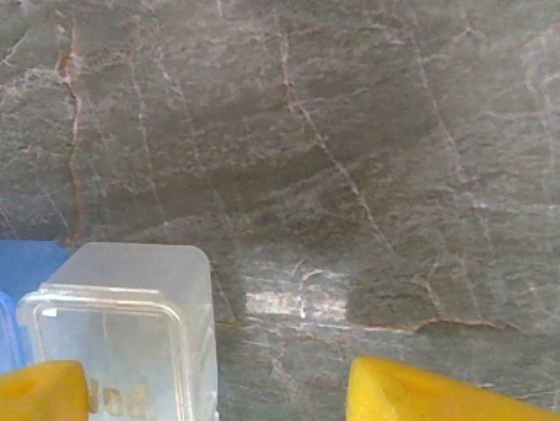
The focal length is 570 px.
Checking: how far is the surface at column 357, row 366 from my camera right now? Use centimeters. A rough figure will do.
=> Somewhere near 9 centimeters.
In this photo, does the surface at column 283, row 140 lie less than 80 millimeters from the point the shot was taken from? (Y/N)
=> N
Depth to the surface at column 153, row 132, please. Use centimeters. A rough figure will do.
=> The camera is 10 centimeters from the surface at column 153, row 132.
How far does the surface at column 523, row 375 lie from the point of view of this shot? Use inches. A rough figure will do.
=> 4 inches, roughly.
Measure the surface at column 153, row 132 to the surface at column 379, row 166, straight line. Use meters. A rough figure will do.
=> Straight line: 0.04 meters.
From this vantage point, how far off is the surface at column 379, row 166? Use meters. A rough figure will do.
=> The camera is 0.10 meters from the surface at column 379, row 166.
